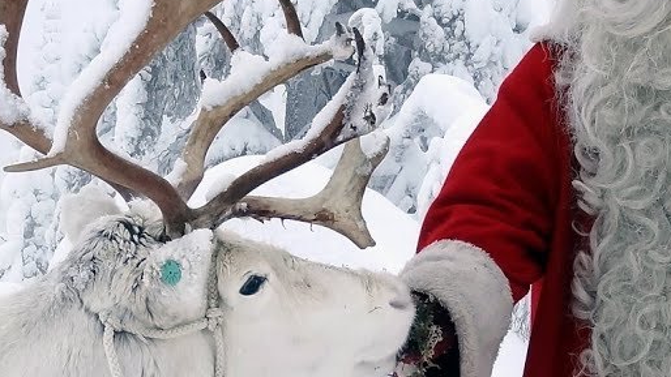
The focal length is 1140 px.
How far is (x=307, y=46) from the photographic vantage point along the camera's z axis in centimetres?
229

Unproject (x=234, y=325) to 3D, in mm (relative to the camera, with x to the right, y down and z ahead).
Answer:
(-186, 251, 2062)

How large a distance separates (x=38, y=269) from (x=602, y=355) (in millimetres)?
9101

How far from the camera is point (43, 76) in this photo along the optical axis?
12468 mm

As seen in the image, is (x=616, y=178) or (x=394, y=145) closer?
(x=616, y=178)

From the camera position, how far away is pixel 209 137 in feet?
7.52

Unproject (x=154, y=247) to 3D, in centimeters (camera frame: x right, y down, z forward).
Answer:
(-33, 11, 203)

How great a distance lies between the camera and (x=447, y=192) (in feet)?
7.19

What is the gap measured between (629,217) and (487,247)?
26 cm

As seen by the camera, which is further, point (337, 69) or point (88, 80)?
point (337, 69)

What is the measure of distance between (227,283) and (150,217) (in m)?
0.23

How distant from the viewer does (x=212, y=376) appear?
2.06 meters

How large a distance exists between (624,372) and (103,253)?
0.96 metres

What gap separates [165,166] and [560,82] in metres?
8.19

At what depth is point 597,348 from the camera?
81.2 inches

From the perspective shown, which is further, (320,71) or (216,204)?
(320,71)

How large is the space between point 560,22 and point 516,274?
1.71 ft

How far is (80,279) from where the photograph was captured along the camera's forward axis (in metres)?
2.06

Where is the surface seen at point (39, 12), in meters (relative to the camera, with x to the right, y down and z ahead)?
(-3.47, -2.06, 13.24)

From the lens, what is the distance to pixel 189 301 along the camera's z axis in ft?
6.54

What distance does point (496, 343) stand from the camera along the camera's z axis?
210 cm
